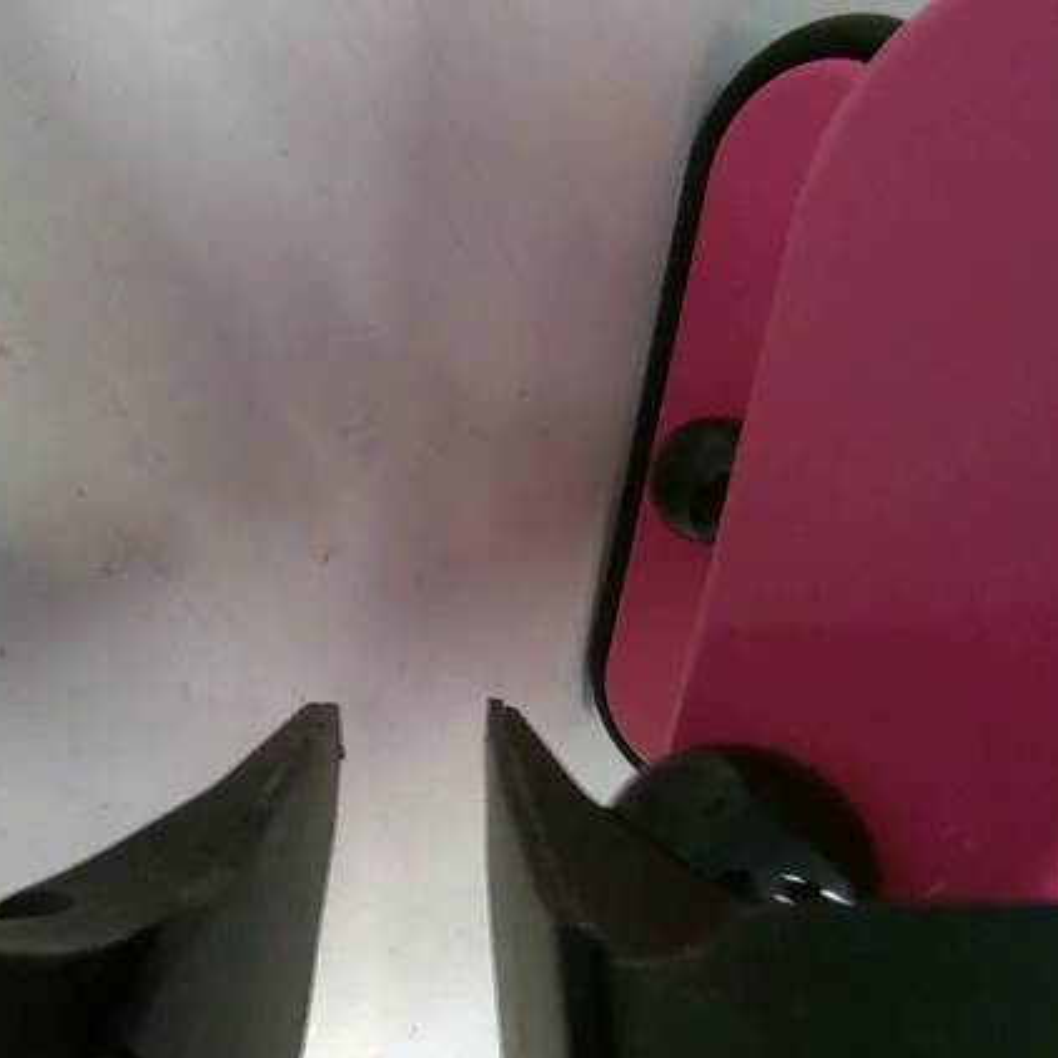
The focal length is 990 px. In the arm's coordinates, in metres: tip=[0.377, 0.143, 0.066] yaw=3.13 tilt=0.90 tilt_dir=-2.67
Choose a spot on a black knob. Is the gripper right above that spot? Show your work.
Black knob: pixel (750, 816)
Going straight down, the gripper lands at: (212, 616)
Error right in the image: about -0.008 m, ignoring height (the point only appears right of the landing spot because of the viewpoint)
Error up in the image: about 0.021 m, ignoring height (the point only appears below the landing spot because of the viewpoint)
Image right, in the arm's axes = (cos(yaw), sin(yaw)) = (cos(3.13), sin(3.13)) = (-1.000, 0.012)
Image up, in the arm's axes = (-sin(yaw), cos(yaw)) = (-0.012, -1.000)
Move = error right * image right + error up * image up = -0.008 * (-1.000, 0.012) + 0.021 * (-0.012, -1.000) = (0.008, -0.021) m
Target = tip + move = (0.377, 0.143) + (0.008, -0.021) = (0.385, 0.122) m
Length of the move = sqrt(0.008^2 + (-0.021)^2) = 0.022 m
Lined up (within 0.02 m)? 0.022 >= 0.02, so no
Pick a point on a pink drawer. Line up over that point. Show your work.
Pink drawer: pixel (976, 377)
Going straight down, the gripper lands at: (212, 616)
Error right in the image: about 0.008 m
Error up in the image: about 0.064 m
Image right, in the arm's axes = (cos(yaw), sin(yaw)) = (cos(3.13), sin(3.13)) = (-1.000, 0.012)
Image up, in the arm's axes = (-sin(yaw), cos(yaw)) = (-0.012, -1.000)
Move = error right * image right + error up * image up = 0.008 * (-1.000, 0.012) + 0.064 * (-0.012, -1.000) = (-0.009, -0.064) m
Target = tip + move = (0.377, 0.143) + (-0.009, -0.064) = (0.368, 0.079) m
Length of the move = sqrt((-0.009)^2 + (-0.064)^2) = 0.065 m
Lined up already (within 0.02 m)? 0.065 >= 0.02, so no
